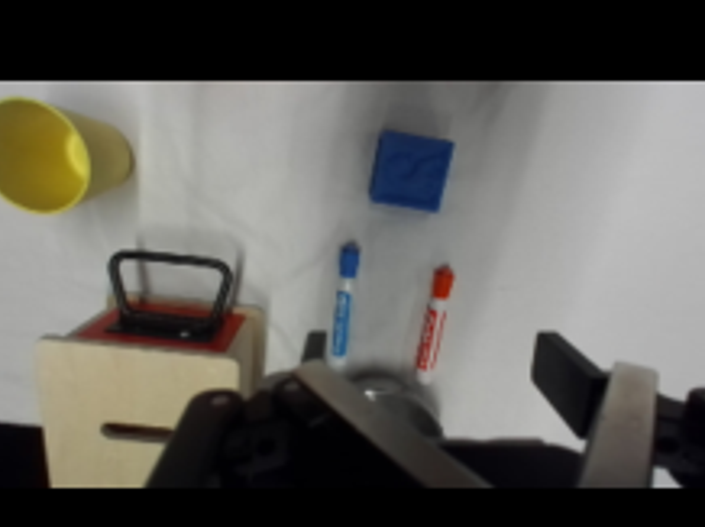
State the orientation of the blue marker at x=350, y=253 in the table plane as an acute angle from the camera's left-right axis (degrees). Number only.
84
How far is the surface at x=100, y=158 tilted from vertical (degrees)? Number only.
8
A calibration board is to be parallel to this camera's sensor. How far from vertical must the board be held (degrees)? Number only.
76
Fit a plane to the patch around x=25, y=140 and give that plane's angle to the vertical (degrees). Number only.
6
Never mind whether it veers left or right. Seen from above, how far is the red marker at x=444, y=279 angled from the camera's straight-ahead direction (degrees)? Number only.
9
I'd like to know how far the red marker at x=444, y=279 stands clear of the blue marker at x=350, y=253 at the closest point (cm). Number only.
7.0
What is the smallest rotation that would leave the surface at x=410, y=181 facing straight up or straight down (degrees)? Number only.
9
